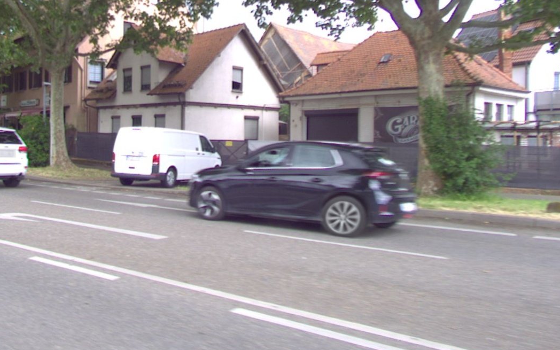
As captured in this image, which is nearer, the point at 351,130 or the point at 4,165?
the point at 4,165

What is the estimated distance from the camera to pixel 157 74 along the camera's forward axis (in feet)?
87.6

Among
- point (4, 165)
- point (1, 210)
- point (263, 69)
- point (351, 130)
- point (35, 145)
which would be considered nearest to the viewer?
point (1, 210)

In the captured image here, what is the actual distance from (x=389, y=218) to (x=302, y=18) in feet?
42.0

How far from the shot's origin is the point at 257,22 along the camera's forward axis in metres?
18.7

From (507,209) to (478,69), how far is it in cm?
1426

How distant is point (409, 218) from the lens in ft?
25.5

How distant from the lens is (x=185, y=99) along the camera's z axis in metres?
25.5

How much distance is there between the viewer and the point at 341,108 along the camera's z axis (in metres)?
26.7

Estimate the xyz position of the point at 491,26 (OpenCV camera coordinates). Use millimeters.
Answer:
(5390, -3789, 14735)

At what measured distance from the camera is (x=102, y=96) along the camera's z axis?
95.0 feet

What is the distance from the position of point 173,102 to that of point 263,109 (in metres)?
6.07

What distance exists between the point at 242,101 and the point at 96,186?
13.4m

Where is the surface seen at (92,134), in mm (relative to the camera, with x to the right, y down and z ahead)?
(-10303, -2100, 28059)

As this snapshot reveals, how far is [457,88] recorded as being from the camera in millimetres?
14908

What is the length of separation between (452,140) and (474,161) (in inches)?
26.7

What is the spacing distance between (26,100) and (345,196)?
34269mm

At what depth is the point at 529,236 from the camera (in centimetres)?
915

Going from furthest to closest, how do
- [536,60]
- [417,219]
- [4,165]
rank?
[536,60], [4,165], [417,219]

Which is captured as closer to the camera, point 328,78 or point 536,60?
point 328,78

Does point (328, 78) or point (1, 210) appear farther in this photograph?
point (328, 78)

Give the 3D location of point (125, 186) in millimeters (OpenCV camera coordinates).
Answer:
(-5117, 396, 17200)

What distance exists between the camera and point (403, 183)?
7.88m
